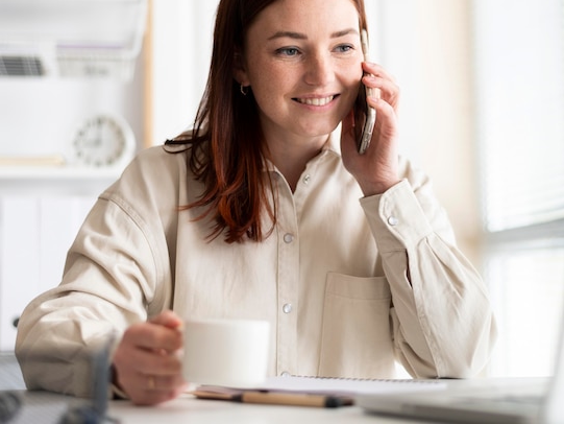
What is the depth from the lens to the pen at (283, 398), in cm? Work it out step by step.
Edge pixels: (192, 393), (354, 403)
Actual span across the line of sight: about 16.5 cm
Span in the image = sqrt((354 - 192)^2 + (403 - 393)^2) = 162 px
Focal length: about 910 px
Depth = focal length * actual span / span in the image = 910 * 16.5 / 162 = 92.7 cm
